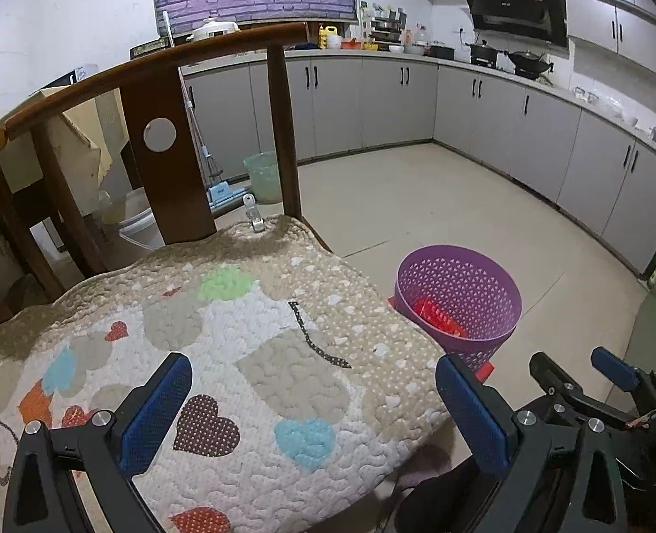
Question: Depth to the red packet seen at <439, 319>, please. Use centimetres.
Answer: 50.5 cm

Question: Depth check: which is nearer the camera, the purple basket seen at <460, 303> or the quilted cushion seen at <223, 359>?
Answer: the quilted cushion

Question: How far off is the dark dotted strip seen at <320, 351> from the purple basket seen at <460, 303>? Use centimetres.
Answer: 35.1 cm

Question: Find the distance between the dark dotted strip seen at <320, 351> and the camera. Use centimetres.
Answer: 31.4 cm

Question: Compared with the surface at <235, 56>, is the surface at <418, 119> farther from the camera?
Answer: yes

Question: Camera-to-surface at <156, 478> range? Use centimetres.
Answer: 18.9 cm

Question: Is the surface at <152, 358> at less than 20 cm from the camera?
Answer: no

